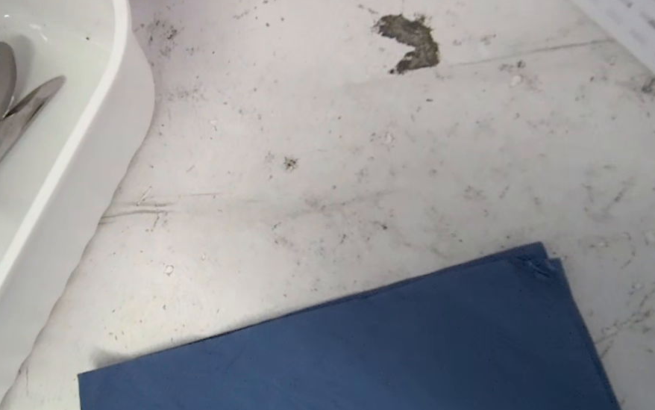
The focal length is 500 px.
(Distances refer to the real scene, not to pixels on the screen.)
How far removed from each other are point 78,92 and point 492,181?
0.202 m

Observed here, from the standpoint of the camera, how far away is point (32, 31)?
0.258 m

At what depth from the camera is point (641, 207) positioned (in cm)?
22.7

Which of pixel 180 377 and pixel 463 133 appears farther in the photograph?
pixel 463 133

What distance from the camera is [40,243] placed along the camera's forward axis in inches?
6.91

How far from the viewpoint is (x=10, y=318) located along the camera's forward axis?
0.177 metres

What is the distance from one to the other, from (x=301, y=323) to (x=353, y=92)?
0.101m

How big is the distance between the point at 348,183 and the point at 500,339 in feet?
0.260

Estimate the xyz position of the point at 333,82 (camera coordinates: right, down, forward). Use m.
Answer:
(0.000, -0.053, 0.244)

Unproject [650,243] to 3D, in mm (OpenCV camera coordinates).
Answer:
(110, 13, 224)

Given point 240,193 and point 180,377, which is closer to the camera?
point 180,377

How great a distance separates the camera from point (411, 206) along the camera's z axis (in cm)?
22.9

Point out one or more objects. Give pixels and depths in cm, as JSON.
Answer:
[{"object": "white dish", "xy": [91, 210], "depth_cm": 20.9}]

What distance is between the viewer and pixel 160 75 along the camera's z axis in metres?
0.249

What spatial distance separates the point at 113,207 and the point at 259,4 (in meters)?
0.121

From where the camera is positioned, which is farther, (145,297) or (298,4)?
(298,4)

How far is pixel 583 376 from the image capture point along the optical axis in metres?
0.210

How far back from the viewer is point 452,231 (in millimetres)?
227
